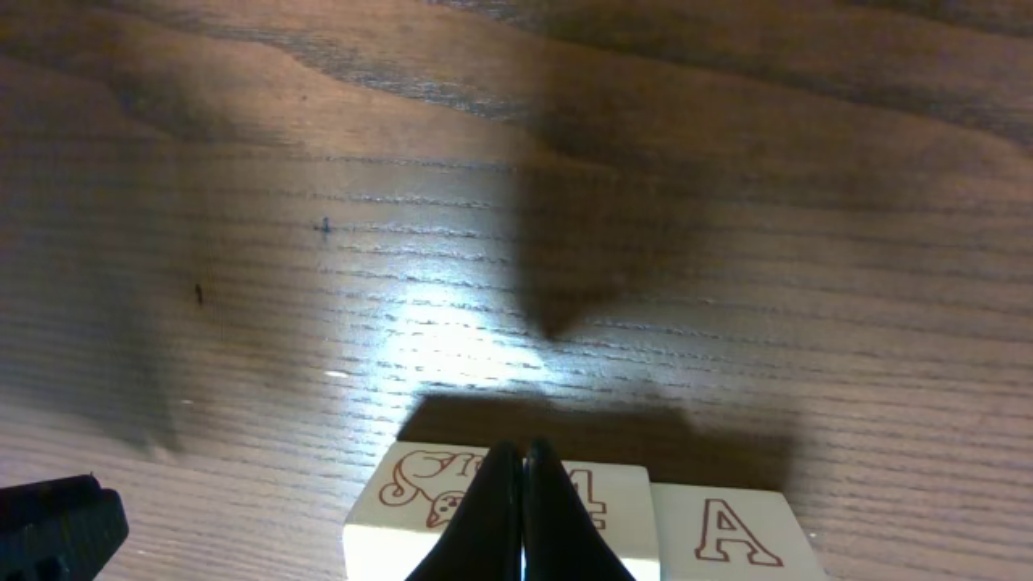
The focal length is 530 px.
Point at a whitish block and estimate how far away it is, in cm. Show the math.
Pixel: (733, 539)
Opposite edges: (659, 532), (802, 532)
Size in pixels = 802 - 659 = 143 px
Actual size: about 2.9 cm
Distance = focal length * actual size / size in pixels = 530 * 2.9 / 143 = 10.7 cm
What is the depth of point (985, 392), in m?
0.104
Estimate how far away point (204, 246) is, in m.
0.120
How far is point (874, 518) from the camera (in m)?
0.116
